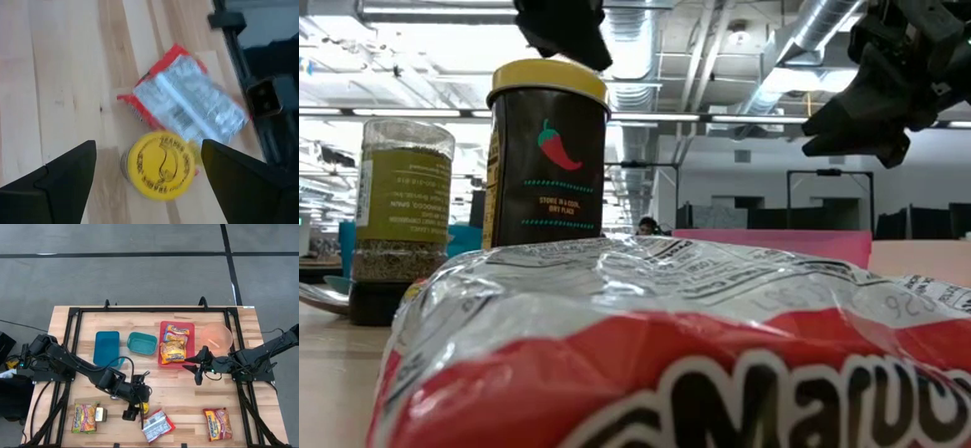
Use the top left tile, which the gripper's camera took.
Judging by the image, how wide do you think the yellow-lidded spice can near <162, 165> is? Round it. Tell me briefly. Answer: roughly 2 inches
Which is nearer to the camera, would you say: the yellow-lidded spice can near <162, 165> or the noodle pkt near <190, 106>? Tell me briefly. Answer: The yellow-lidded spice can is the nearer one.
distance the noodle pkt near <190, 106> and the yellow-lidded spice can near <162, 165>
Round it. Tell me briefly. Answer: Roughly 4 inches in a straight line.
